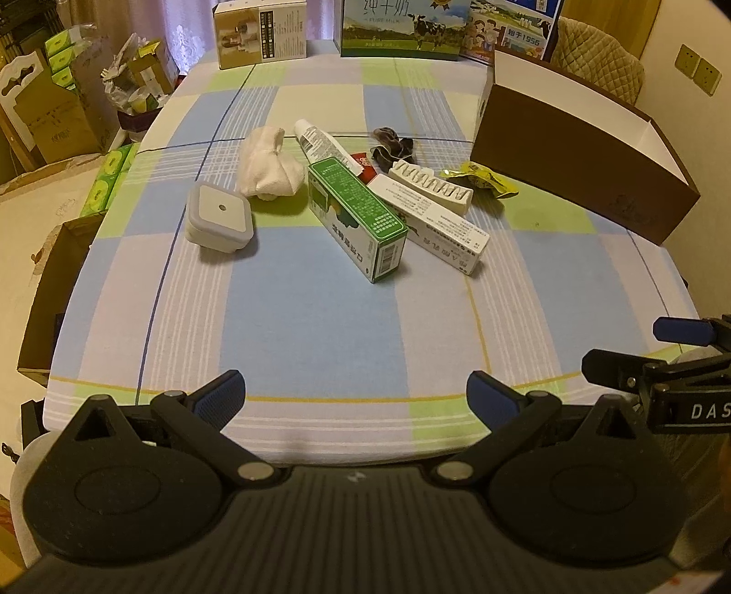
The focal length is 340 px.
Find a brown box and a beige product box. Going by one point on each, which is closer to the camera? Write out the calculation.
Brown box: pixel (549, 130), depth ≈ 32.9 cm
Beige product box: pixel (437, 230), depth ≈ 29.3 cm
Comparison: 29.3 < 32.9
Closer to the camera: beige product box
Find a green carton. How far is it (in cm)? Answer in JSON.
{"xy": [354, 215], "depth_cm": 27.1}
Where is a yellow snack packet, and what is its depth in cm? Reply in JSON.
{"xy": [478, 176], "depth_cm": 34.8}
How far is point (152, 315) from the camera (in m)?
0.27
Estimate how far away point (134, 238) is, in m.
0.32
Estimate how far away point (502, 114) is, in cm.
34.0
